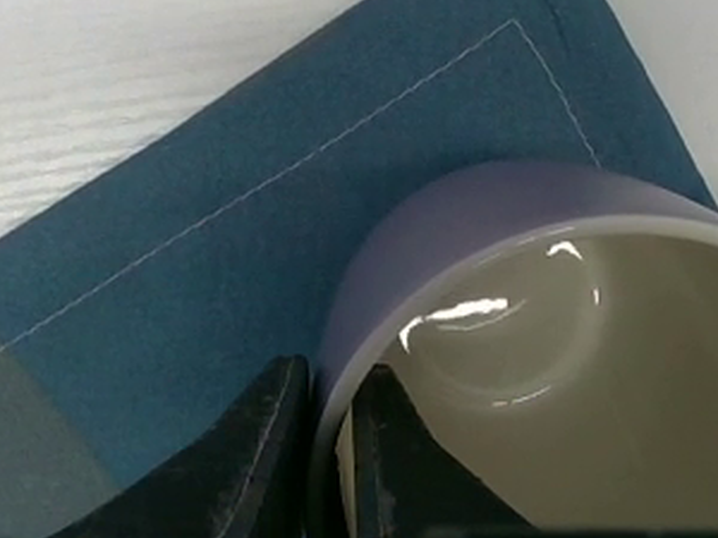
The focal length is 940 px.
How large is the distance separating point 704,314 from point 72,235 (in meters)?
0.137

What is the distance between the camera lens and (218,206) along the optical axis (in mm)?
215

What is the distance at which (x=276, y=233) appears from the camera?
0.216 meters

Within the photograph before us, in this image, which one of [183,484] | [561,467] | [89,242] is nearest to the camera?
[183,484]

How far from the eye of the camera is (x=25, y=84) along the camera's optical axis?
211 mm

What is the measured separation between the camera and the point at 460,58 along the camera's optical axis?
21.4 centimetres

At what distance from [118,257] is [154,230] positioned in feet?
0.034

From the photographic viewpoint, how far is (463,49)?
0.702 feet

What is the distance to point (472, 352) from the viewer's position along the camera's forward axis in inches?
8.37

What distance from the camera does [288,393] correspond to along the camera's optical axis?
12.6 cm

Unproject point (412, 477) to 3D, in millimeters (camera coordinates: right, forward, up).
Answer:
(5, 95, -21)

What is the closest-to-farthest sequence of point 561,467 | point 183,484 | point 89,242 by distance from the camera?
point 183,484, point 561,467, point 89,242

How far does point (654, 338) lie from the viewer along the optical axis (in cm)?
19.0

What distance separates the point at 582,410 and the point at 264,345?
0.074 metres

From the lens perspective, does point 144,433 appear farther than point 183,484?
Yes

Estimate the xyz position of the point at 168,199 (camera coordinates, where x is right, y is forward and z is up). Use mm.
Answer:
(-43, 214, 16)

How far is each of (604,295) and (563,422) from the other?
1.16 inches

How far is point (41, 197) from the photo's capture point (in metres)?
0.214

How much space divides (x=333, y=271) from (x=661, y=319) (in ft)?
0.242

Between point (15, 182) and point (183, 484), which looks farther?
point (15, 182)

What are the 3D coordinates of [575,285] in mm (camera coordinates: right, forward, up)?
(49, 210, -4)

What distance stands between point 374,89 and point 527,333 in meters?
0.066

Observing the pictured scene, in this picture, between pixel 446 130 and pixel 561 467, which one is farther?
pixel 446 130
